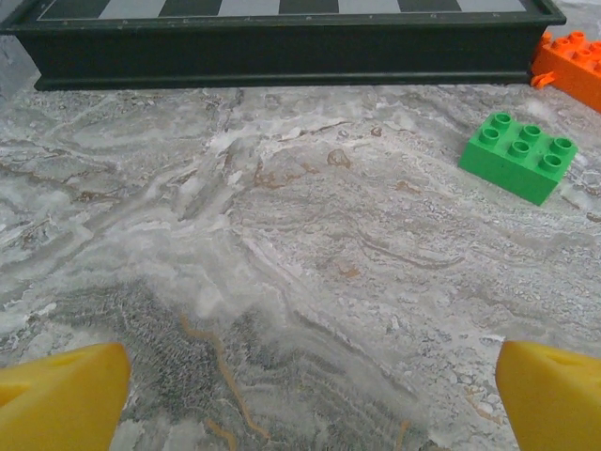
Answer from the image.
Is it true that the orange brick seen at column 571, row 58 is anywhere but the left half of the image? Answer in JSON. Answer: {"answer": "yes"}
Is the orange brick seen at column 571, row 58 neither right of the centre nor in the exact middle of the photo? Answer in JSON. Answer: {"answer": "no"}
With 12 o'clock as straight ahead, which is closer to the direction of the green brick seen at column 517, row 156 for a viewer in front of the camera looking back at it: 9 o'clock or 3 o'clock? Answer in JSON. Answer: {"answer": "9 o'clock"}
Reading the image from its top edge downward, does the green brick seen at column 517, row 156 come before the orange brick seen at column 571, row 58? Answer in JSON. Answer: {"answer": "no"}
